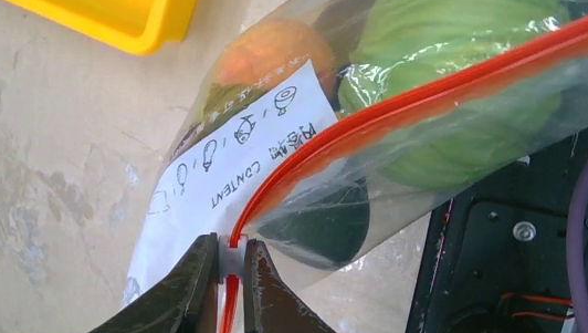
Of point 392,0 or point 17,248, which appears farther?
point 17,248

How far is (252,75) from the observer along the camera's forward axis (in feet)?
0.65

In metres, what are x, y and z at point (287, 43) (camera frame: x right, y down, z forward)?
(-0.003, -0.051, 0.199)

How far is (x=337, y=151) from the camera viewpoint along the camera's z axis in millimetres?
146

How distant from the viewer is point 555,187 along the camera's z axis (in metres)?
0.32

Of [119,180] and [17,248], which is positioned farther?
[17,248]

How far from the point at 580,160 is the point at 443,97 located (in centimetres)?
22.1

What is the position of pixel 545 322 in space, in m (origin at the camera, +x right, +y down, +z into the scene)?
(0.165, 0.103, 0.325)

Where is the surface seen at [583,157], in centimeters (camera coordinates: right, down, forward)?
(17.8, -0.5, 30.7)

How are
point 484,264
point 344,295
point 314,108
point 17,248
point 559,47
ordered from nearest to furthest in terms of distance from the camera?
point 559,47 < point 314,108 < point 484,264 < point 344,295 < point 17,248

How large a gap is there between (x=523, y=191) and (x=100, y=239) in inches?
13.76

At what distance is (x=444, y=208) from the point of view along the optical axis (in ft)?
1.11

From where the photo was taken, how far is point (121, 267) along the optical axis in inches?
16.74

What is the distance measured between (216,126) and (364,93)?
5.8 cm

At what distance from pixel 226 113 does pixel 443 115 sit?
8.5cm

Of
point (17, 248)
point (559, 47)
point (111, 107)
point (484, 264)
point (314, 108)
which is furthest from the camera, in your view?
point (17, 248)

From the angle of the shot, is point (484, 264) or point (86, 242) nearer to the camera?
point (484, 264)

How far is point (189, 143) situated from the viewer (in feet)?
0.62

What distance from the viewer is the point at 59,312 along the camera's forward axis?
0.45 metres

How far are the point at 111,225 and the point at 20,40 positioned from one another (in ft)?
0.64

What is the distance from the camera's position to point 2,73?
1.434ft

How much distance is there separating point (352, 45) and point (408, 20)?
0.070ft

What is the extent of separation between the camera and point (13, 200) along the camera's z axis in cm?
45.4
